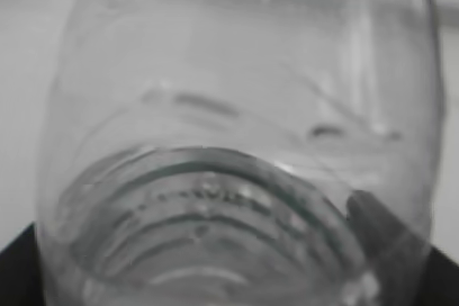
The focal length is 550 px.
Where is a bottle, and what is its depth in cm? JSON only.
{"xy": [241, 140], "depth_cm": 24.8}
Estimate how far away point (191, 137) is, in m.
0.240
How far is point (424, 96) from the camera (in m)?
0.309
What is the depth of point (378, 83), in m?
0.311
